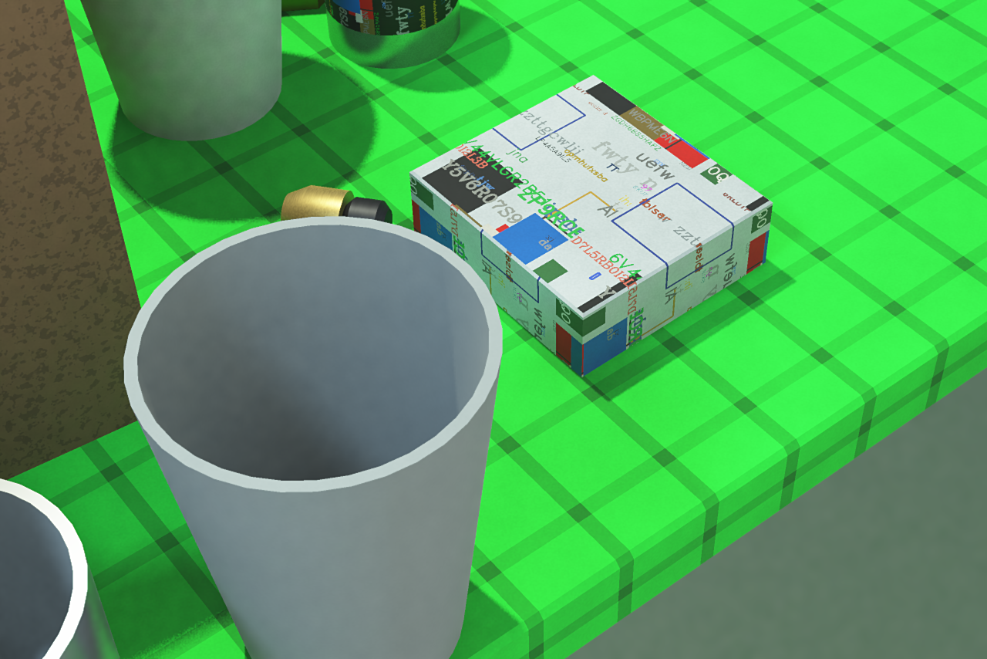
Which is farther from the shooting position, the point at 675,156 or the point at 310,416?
the point at 675,156

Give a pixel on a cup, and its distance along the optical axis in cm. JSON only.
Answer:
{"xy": [320, 400], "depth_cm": 43.7}

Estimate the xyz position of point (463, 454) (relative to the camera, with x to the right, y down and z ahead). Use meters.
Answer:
(-0.007, 0.027, 0.366)

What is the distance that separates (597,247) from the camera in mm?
509

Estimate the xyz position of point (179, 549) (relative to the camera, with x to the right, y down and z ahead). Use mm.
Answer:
(-88, 61, 468)

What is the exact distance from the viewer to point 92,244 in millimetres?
450

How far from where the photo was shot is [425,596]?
399 millimetres

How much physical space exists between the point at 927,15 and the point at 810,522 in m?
0.845

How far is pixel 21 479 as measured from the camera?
0.487 m

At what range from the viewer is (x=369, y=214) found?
0.536m

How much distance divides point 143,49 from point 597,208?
0.536ft

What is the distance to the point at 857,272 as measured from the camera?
1.763 ft

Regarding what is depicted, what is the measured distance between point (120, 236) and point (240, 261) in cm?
6.6

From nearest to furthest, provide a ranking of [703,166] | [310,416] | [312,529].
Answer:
[312,529] < [310,416] < [703,166]

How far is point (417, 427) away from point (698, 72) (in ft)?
0.764

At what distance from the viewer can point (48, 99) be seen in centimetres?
41.4

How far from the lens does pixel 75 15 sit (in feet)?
2.120

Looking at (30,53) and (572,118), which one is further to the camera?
(572,118)
